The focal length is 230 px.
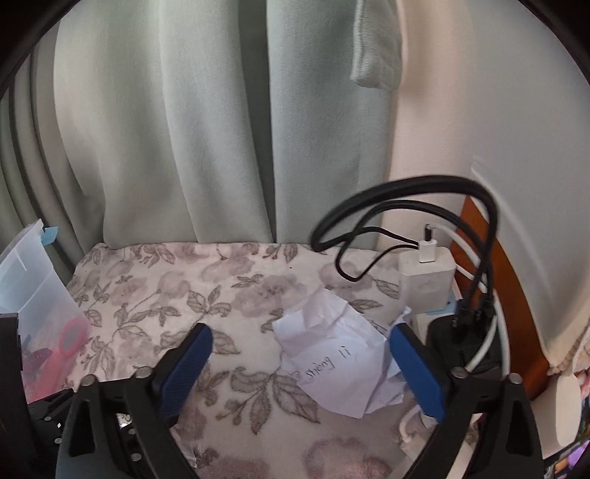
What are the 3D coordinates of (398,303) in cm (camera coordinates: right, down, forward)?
(10.0, 4.4, 21.1)

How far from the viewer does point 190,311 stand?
22.5 centimetres

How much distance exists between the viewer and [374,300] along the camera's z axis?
0.22 meters

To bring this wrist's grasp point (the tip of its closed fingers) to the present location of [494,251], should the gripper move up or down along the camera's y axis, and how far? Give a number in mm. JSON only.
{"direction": "up", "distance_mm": 42}

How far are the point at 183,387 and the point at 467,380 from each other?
0.10 metres

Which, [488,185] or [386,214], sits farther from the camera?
[386,214]

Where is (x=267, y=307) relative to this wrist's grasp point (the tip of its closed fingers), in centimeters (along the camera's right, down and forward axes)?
(-3.3, 1.2, 9.5)

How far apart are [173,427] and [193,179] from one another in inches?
9.58

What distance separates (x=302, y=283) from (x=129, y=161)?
0.912 feet

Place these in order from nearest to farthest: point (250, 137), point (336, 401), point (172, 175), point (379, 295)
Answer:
point (336, 401), point (250, 137), point (379, 295), point (172, 175)

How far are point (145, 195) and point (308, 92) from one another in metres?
0.26

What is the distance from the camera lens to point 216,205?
0.804 feet

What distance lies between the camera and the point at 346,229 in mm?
267

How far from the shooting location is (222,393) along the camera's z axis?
0.15 meters

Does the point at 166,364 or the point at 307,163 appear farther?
the point at 307,163

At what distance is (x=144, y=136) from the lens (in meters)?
0.21

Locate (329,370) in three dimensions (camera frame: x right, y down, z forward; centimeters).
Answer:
(1.6, 5.9, 11.0)

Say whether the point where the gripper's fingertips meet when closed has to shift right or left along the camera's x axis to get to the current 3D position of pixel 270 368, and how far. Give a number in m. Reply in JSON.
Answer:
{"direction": "left", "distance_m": 0.025}

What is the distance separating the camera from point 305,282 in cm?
24.6

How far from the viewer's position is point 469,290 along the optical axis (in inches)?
2.74

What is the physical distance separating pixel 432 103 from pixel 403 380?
9.61 inches

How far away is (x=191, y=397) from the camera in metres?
0.15

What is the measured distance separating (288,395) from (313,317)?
82 mm

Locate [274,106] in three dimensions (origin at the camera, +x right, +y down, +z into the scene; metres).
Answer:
(-0.021, -0.130, 0.162)

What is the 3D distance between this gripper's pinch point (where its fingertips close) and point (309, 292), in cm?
10.6

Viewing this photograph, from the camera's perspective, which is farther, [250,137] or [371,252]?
[371,252]

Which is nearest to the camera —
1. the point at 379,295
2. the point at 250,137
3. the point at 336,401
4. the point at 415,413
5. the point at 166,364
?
the point at 166,364
